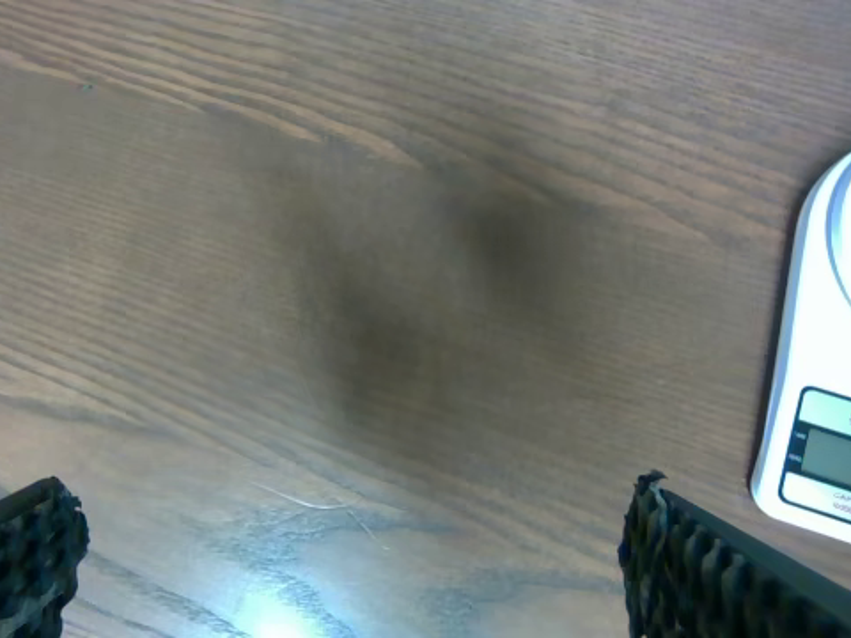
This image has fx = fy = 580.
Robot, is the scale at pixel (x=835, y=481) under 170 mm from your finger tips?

no

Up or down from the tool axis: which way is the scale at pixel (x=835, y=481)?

down

